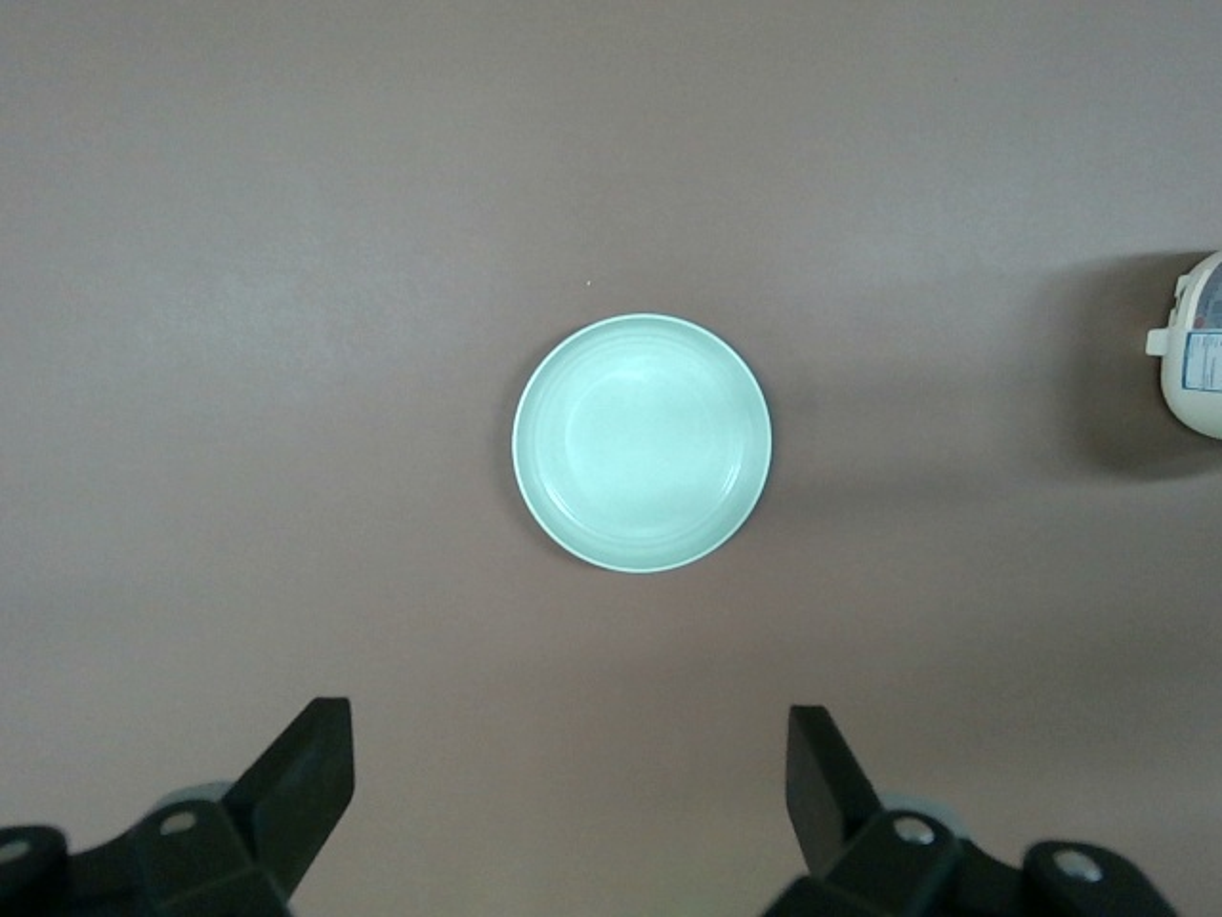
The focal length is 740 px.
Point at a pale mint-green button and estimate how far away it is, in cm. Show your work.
Location: (642, 430)
Opposite edges: (642, 314), (642, 572)
Span in pixels = 572 - 314 = 258 px
Actual span: about 18.5 cm
Distance = focal length * actual span / span in pixels = 740 * 18.5 / 258 = 53.1 cm
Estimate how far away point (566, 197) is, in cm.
51.2
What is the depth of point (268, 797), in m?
0.110
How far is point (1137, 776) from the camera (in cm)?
58.5
